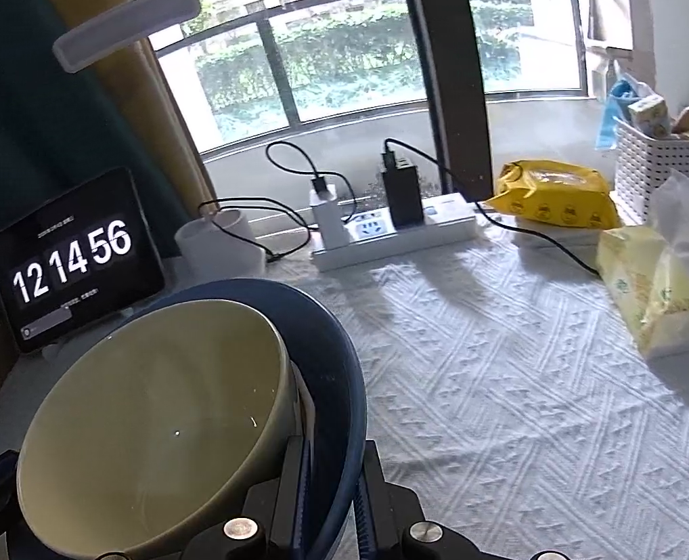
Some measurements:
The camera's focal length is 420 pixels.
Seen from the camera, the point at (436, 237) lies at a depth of 0.45 m.
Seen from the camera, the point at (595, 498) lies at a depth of 0.20 m.
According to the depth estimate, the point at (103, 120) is 0.40 m from the camera.
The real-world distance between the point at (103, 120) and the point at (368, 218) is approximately 0.34 m.
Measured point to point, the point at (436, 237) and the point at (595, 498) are 0.31 m apart.
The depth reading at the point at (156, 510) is 0.14 m.
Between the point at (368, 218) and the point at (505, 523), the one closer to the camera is the point at (505, 523).
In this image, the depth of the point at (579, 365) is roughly 0.28 m.
